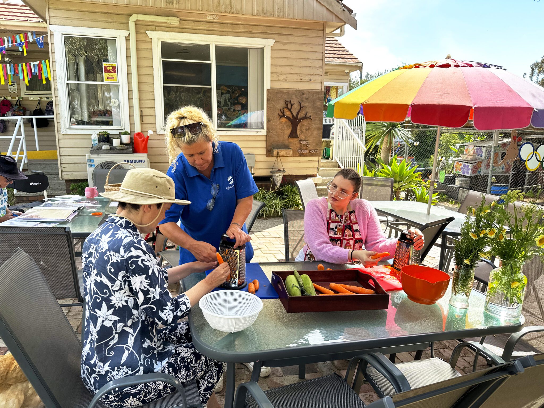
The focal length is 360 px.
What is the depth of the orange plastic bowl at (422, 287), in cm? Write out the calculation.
Edges: (400, 278), (450, 278)
Actual size ≈ 26.6 cm
Size in pixels = 450 − 400 = 50 px
Depth = focal length × actual size / size in pixels = 360 × 26.6 / 50 = 191.5 cm
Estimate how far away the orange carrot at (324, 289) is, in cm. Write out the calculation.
Edges: (313, 285), (334, 293)
Actual size ≈ 12.4 cm
Size in pixels = √((334 − 313)² + (293 − 285)²) = 22 px
Depth = focal length × actual size / size in pixels = 360 × 12.4 / 22 = 202.9 cm
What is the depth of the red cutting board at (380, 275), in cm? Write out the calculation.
Edges: (350, 268), (402, 289)
Actual size ≈ 34.8 cm
Size in pixels = √((402 − 350)² + (289 − 268)²) = 56 px
Depth = focal length × actual size / size in pixels = 360 × 34.8 / 56 = 223.7 cm
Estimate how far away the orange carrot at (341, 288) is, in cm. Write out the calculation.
Edges: (329, 284), (356, 294)
Actual size ≈ 15.0 cm
Size in pixels = √((356 − 329)² + (294 − 284)²) = 29 px
Depth = focal length × actual size / size in pixels = 360 × 15.0 / 29 = 186.2 cm
